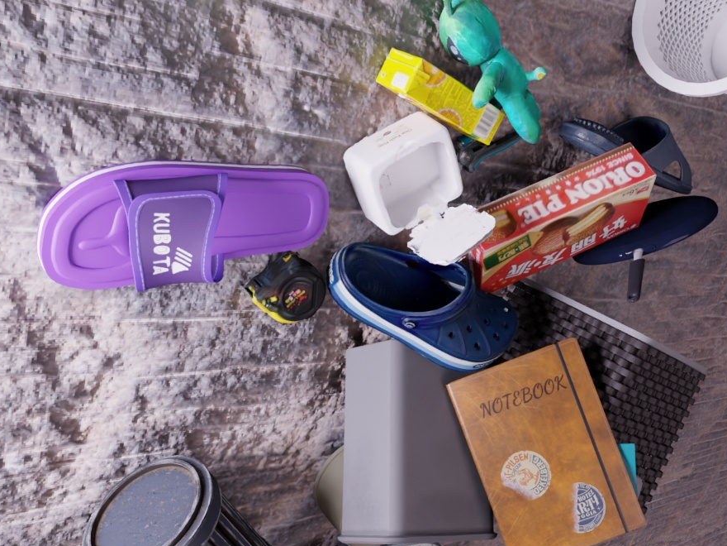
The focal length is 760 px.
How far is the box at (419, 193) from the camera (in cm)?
78.9
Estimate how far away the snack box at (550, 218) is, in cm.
92.5
